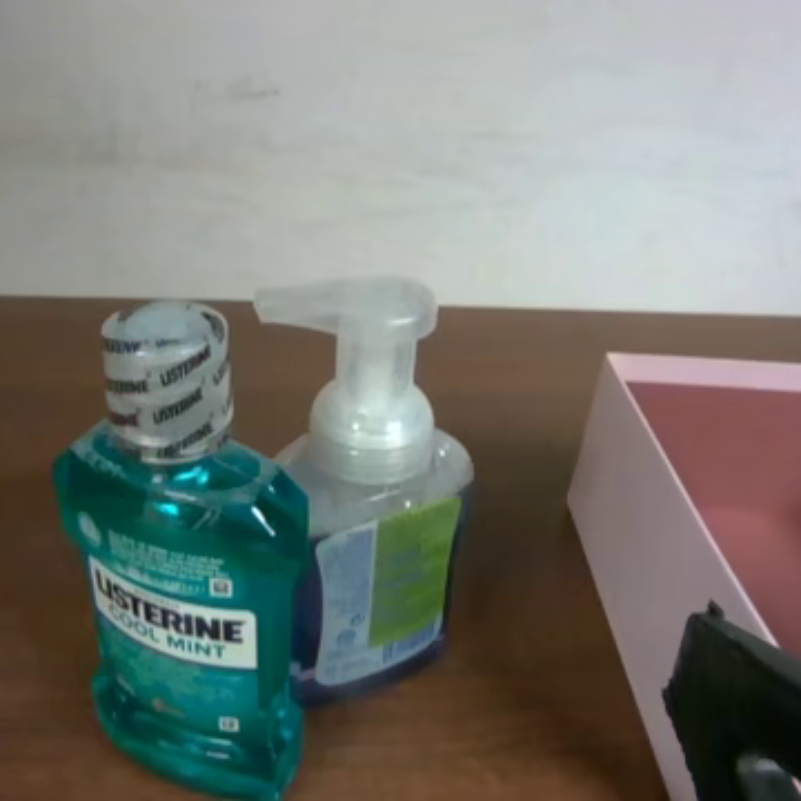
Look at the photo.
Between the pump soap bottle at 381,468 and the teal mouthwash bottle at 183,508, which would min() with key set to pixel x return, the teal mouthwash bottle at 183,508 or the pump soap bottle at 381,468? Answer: The teal mouthwash bottle
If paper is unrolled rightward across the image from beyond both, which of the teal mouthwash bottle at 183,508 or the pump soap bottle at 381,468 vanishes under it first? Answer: The teal mouthwash bottle
